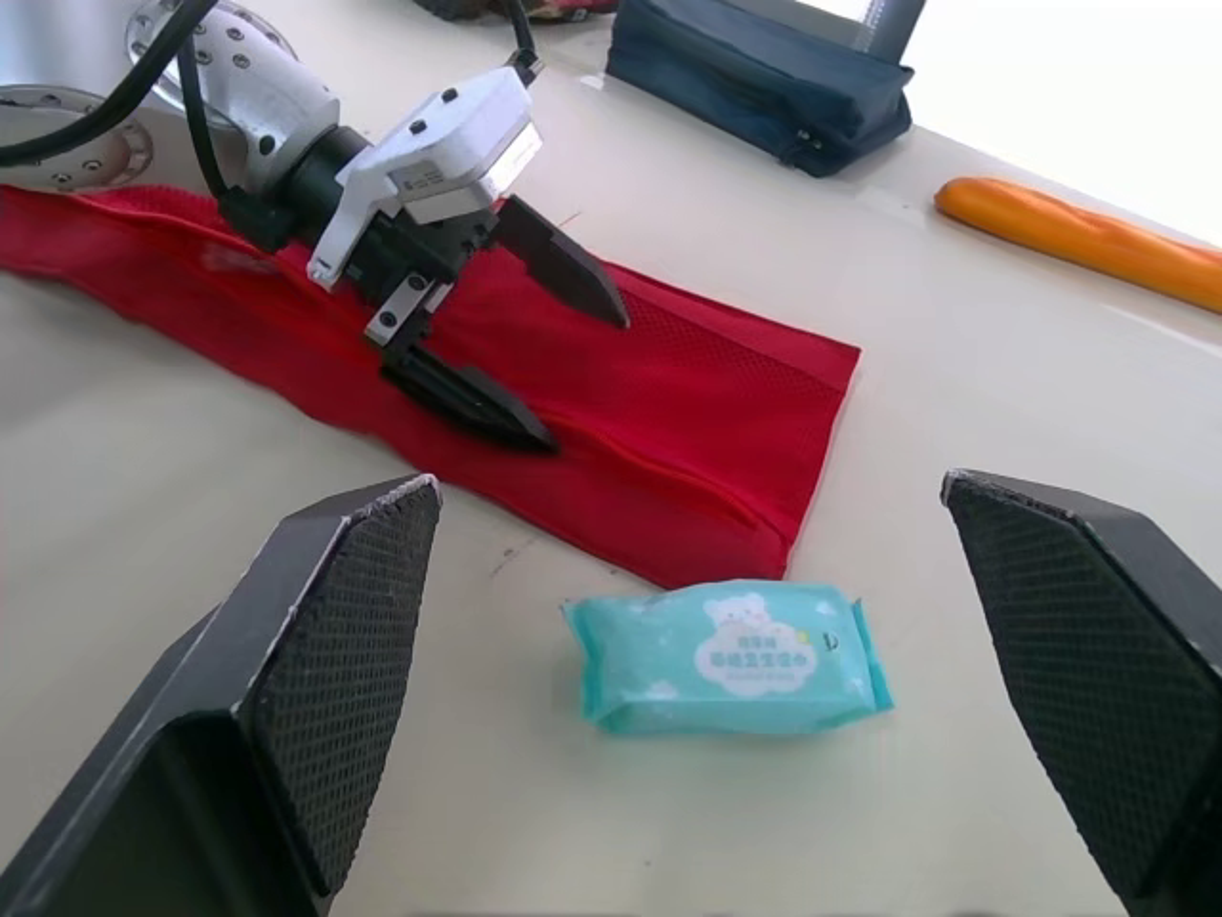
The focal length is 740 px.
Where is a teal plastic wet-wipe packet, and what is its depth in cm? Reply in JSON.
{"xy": [728, 658], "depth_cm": 22.2}
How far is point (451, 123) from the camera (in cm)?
23.5
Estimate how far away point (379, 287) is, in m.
0.278
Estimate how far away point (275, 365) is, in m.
0.304
